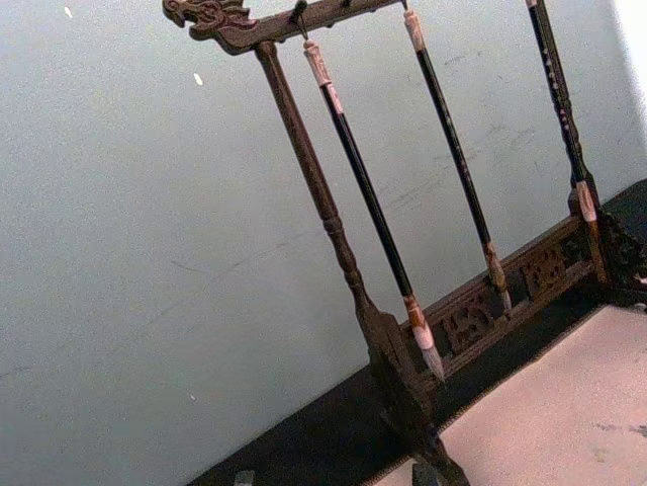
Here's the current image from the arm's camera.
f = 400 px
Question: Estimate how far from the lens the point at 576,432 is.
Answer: ~29.1 cm

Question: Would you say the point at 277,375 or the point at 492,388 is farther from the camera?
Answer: the point at 277,375

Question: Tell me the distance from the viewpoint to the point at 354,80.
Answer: ~40.7 cm

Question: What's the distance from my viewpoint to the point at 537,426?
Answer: ~30.3 cm

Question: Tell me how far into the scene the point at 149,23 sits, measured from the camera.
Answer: ~33.8 cm

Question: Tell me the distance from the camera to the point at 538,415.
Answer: ~31.1 cm

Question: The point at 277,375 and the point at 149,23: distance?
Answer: ~36.0 cm

